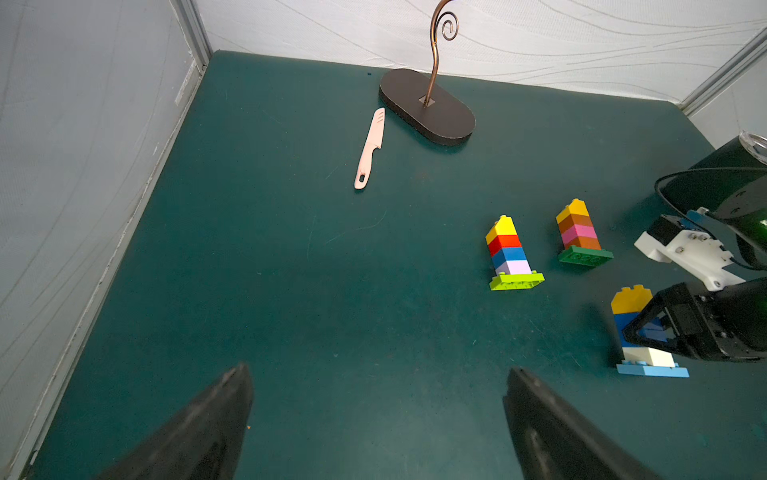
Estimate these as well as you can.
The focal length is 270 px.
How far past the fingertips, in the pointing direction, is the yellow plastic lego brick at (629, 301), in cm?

20.3 centimetres in the pointing direction.

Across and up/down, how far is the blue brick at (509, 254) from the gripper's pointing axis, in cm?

Move the gripper 18.1 centimetres right and 10.4 centimetres down.

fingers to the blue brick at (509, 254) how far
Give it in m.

0.331 metres, roughly.

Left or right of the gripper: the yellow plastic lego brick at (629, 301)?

Right for the yellow plastic lego brick at (629, 301).

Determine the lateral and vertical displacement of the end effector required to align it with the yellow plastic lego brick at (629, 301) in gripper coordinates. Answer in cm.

Shift 31.7 centimetres right and 13.6 centimetres down.

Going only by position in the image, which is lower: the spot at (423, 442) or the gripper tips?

In the image, the spot at (423, 442) appears lower than the gripper tips.

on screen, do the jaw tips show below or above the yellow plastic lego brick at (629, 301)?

The jaw tips appear below the yellow plastic lego brick at (629, 301) in the image.

